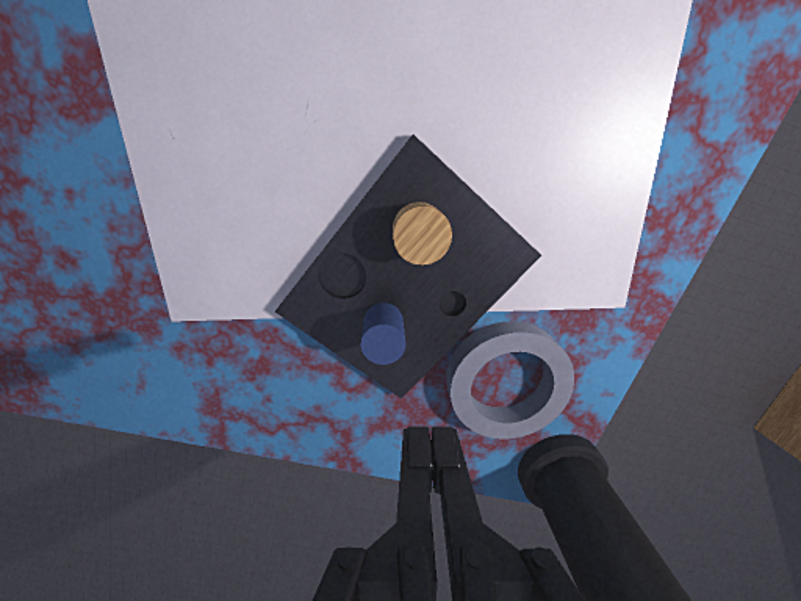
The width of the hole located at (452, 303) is 23 millimetres.
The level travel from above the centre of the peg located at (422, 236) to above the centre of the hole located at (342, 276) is 72 millimetres.
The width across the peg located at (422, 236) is 41 millimetres.
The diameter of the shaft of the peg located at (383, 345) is 33 millimetres.
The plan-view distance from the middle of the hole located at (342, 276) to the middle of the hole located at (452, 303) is 95 millimetres.
